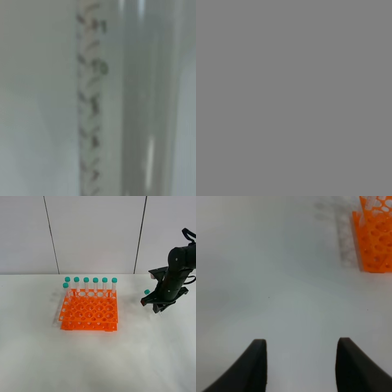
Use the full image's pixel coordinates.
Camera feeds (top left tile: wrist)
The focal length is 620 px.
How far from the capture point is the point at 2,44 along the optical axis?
0.534 ft

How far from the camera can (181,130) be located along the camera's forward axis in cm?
17.1

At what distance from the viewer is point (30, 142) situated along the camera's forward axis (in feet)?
0.557

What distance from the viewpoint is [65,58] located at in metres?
0.165

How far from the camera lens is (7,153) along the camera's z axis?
170 millimetres

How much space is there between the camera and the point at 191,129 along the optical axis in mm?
171

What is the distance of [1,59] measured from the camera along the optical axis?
0.164 m
